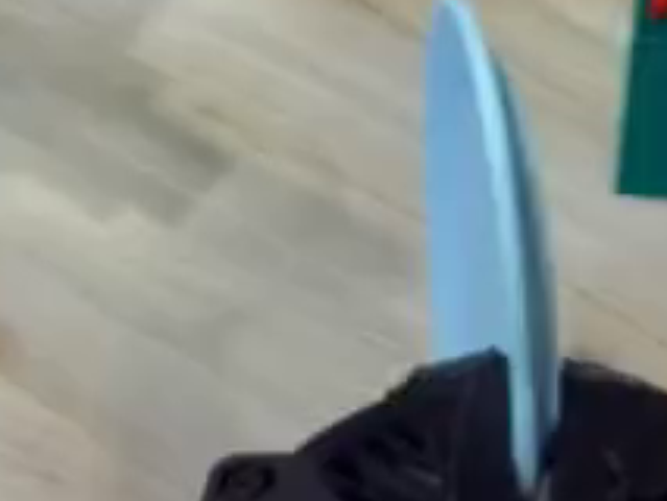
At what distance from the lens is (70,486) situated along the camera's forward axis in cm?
48.6

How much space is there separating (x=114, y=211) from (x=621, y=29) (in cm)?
24.5

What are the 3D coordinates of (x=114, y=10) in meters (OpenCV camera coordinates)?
(-0.101, -0.113, 0.573)

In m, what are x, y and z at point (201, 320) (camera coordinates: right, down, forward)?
(-0.054, 0.031, 0.504)

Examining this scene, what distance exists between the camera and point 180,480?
0.479m

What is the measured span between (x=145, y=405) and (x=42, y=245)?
0.296ft

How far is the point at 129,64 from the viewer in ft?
1.837

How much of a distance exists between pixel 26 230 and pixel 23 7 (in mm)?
117

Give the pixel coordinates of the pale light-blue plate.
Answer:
(483, 227)

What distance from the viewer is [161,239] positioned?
0.523 meters

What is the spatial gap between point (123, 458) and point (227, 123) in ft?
0.517

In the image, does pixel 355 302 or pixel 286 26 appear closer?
pixel 355 302

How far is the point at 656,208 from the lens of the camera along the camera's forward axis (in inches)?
19.24

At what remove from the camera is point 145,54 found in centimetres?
56.1

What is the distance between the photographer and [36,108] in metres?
0.559

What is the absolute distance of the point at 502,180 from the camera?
187 mm
